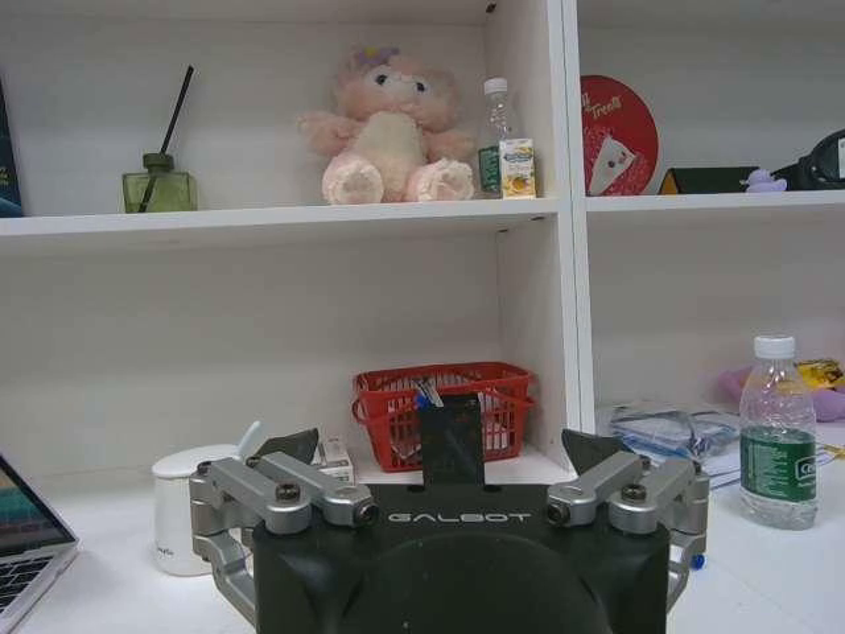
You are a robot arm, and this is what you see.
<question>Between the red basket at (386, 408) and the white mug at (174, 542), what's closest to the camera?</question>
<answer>white mug</answer>
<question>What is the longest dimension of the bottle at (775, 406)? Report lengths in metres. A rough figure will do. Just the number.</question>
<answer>0.18</answer>
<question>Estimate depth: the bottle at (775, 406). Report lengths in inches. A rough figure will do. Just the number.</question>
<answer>19</answer>
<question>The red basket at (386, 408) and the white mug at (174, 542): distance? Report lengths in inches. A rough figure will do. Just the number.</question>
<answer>11</answer>
